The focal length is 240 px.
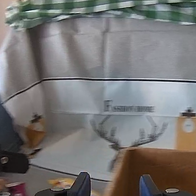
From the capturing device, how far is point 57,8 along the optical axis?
2.037ft

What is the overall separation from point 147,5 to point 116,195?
46.5cm

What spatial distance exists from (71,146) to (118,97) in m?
0.172

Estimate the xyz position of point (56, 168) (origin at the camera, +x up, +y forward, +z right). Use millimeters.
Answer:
(-152, 519, -92)

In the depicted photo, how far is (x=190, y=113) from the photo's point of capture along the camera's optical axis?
579mm

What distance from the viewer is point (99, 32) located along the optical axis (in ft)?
2.061

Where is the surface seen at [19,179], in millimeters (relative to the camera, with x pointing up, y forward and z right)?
(-169, 482, -169)

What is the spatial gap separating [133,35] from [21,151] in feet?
1.371

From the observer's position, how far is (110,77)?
628 millimetres

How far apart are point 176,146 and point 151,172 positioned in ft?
0.788

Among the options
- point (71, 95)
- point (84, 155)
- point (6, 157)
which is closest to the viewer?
point (6, 157)

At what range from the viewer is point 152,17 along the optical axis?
0.571 meters

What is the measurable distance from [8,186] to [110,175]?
0.214m

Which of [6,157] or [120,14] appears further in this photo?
[120,14]

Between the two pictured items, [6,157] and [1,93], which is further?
[1,93]

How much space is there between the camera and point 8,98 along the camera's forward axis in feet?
1.858

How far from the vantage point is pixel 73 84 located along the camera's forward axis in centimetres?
62.9

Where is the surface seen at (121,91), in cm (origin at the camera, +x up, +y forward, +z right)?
(1.7, 62.4, 6.0)

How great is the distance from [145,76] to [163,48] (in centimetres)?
8.5

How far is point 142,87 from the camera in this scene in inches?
24.13

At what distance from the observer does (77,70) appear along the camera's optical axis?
0.632 m

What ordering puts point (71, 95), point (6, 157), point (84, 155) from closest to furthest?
1. point (6, 157)
2. point (84, 155)
3. point (71, 95)
